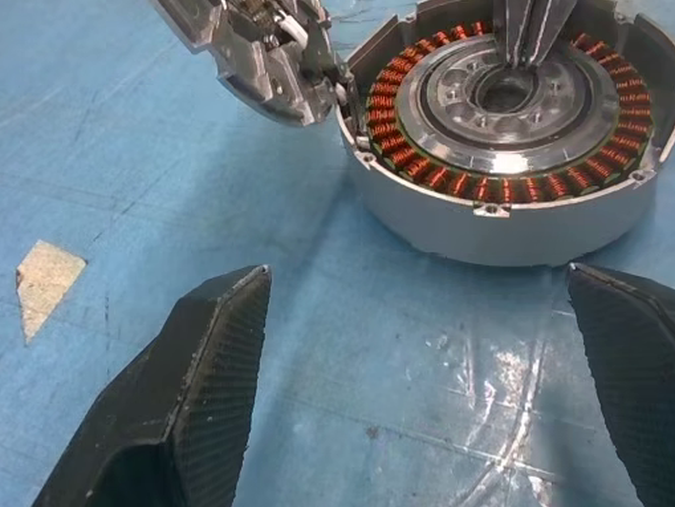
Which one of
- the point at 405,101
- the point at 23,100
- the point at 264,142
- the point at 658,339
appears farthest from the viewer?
the point at 23,100

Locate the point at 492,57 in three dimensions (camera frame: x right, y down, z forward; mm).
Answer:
(46, -58, 151)

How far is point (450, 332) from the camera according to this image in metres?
0.14

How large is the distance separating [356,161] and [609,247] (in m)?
0.07

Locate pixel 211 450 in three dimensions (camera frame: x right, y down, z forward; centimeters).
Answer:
(-1.7, 2.6, 7.1)

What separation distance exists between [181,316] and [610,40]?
0.15 m

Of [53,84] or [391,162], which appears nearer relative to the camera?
[391,162]

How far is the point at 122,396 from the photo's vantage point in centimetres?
6.6

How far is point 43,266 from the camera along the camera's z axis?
0.599 ft

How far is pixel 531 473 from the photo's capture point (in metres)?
0.12

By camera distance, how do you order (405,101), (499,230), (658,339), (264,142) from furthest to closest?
(264,142), (405,101), (499,230), (658,339)

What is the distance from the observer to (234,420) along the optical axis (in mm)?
82

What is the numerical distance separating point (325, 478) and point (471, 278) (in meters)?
0.06

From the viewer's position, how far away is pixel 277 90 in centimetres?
11.7

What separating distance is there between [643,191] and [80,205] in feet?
0.61

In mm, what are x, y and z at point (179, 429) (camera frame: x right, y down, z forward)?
(-18, 21, 63)

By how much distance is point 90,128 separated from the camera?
8.70 inches

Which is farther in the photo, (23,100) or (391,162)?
(23,100)

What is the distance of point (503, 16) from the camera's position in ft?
0.47

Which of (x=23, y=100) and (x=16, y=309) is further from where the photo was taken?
(x=23, y=100)

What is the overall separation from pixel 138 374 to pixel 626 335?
0.238ft

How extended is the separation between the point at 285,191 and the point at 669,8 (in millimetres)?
168

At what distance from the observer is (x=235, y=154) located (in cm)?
19.3
